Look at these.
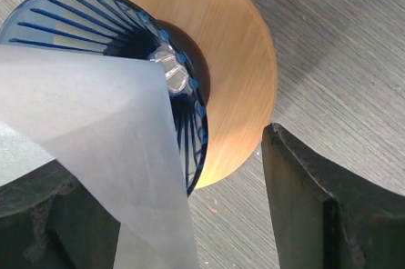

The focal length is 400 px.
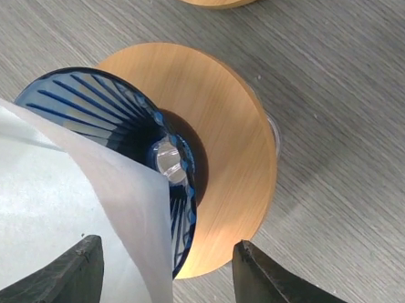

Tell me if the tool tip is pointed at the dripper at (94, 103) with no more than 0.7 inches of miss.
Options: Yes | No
No
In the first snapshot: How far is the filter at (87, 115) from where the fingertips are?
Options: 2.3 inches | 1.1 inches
2.3 inches
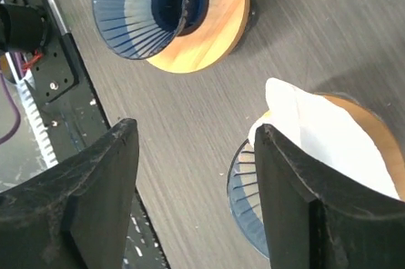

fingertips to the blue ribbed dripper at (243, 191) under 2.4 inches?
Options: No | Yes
No
